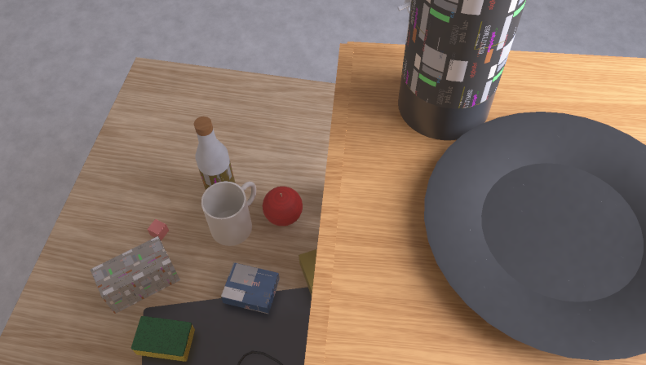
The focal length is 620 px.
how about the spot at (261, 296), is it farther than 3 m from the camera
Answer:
nope
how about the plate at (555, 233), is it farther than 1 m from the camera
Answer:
nope
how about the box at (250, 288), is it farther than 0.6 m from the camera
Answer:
yep
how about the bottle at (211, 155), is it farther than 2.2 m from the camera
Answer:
nope
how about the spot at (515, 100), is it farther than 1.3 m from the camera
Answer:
nope
